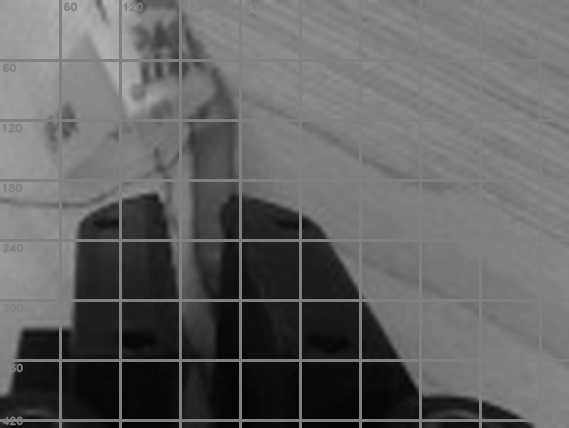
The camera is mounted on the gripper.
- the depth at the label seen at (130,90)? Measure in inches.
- I'd estimate 4.2 inches.
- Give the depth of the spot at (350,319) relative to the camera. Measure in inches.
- I'd say 3.2 inches.
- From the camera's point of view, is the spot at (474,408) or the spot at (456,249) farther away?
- The spot at (456,249), I'd say.
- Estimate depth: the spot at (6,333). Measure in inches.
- 3.9 inches from the camera.
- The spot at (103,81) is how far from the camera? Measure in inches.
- I'd say 4.2 inches.
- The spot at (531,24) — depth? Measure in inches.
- About 6.4 inches from the camera.
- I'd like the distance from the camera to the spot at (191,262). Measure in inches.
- Roughly 4.4 inches.
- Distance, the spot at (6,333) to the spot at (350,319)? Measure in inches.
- The distance is about 1.5 inches.
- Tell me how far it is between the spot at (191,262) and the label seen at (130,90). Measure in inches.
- approx 0.8 inches
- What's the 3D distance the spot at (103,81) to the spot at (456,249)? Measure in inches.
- Just about 2.3 inches.
